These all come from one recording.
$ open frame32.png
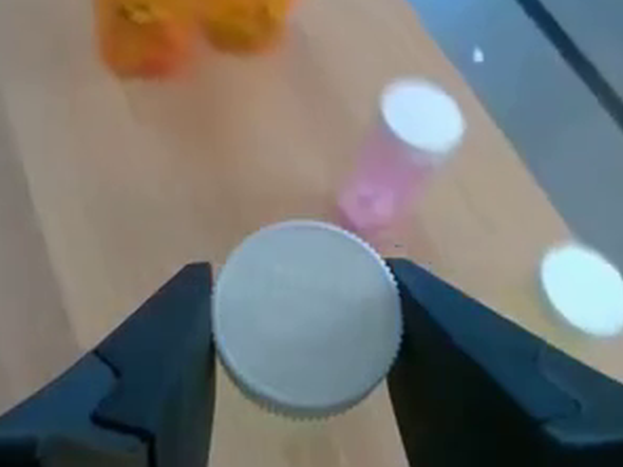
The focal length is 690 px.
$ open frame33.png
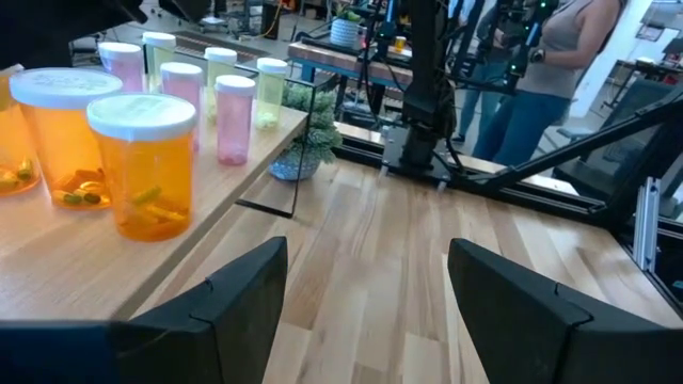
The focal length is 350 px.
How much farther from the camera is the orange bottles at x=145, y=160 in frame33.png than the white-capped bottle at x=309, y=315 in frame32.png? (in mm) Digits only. 66
